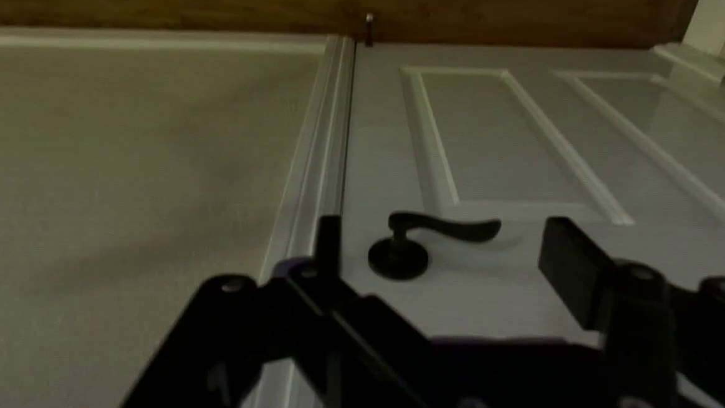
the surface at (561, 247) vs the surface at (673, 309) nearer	the surface at (673, 309)
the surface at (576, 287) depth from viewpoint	0.141 metres
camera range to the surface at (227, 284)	0.113 metres
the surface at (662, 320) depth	0.094 metres
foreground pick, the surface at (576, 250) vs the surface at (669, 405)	the surface at (669, 405)
